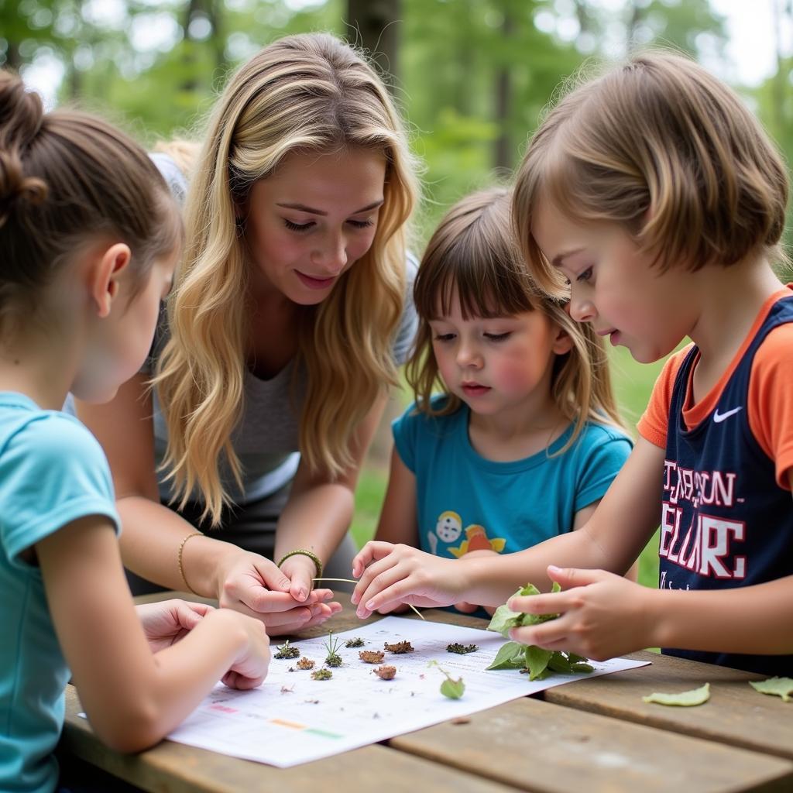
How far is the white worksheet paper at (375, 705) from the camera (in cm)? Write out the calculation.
Edge pixels: (171, 737), (648, 663)
Physical size: about 29.6 cm
Apparent size = sqrt((648 - 171)^2 + (737 - 663)^2) = 483 px
Focal length: about 1420 px
Distance = focal length * physical size / apparent size = 1420 * 29.6 / 483 = 87.0 cm
